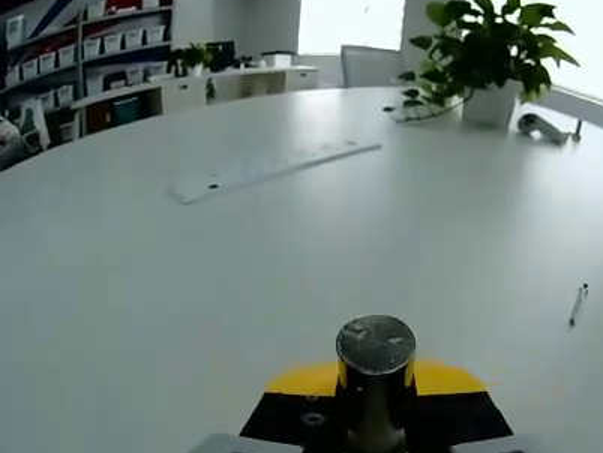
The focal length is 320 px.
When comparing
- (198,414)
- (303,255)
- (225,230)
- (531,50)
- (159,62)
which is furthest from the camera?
(159,62)

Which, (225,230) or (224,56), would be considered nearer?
(225,230)

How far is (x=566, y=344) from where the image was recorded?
0.128 metres

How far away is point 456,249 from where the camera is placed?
0.219m

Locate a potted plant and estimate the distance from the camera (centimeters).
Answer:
[486,44], 54.6 centimeters

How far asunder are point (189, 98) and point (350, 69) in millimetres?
1586

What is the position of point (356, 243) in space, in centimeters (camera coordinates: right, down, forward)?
(4.0, 1.3, 23.2)

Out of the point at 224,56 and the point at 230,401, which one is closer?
the point at 230,401

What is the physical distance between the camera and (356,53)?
1.397 meters

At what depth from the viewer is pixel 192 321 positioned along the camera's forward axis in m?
0.170

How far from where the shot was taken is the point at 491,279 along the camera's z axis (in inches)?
7.30

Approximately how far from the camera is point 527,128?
60.2cm

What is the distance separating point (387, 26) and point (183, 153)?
10.027 ft

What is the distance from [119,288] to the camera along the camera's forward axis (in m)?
0.193

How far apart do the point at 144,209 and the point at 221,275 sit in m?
0.145

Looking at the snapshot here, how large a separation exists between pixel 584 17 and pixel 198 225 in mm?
2570

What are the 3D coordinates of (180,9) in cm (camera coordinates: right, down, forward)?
(-211.3, -331.9, 392.1)

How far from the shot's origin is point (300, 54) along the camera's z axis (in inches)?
150.17
